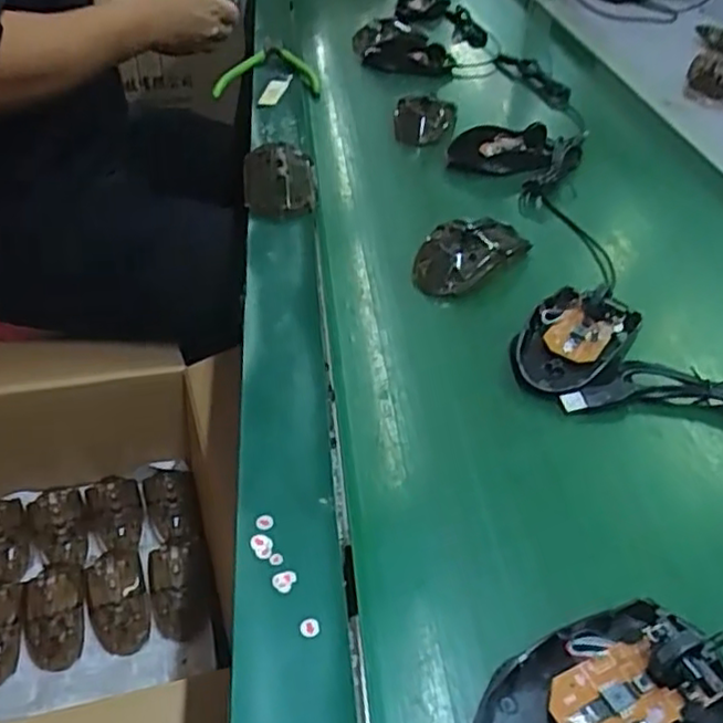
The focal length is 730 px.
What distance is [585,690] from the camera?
0.29 meters

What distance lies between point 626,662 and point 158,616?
57.3cm

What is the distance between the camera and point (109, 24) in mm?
762

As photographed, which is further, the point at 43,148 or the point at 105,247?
the point at 105,247

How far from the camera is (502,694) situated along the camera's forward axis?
29.5cm

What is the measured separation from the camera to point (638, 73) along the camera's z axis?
1.16 meters

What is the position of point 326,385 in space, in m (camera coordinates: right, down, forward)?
(-0.021, 0.014, 0.439)

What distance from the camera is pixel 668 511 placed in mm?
376

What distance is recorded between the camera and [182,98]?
4.050 ft

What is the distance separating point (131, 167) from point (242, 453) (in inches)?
32.38

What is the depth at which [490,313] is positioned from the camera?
1.681 ft

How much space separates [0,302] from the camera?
131.1 centimetres

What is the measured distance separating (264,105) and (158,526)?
0.49 m

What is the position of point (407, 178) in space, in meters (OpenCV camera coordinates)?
(0.043, -0.172, 0.686)

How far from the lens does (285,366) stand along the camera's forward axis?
1.463 ft

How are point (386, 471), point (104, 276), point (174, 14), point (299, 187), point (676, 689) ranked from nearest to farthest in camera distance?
point (676, 689) → point (386, 471) → point (299, 187) → point (174, 14) → point (104, 276)

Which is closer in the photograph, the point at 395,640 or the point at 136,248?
the point at 395,640

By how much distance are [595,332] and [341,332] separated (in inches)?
6.54

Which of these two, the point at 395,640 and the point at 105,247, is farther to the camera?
the point at 105,247

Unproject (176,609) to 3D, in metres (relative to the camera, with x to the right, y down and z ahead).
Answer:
(-0.193, 0.259, 0.761)

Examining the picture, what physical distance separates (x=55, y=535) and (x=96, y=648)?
142mm

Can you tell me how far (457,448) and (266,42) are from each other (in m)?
0.67

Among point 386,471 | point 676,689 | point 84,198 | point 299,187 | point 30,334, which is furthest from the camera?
point 84,198
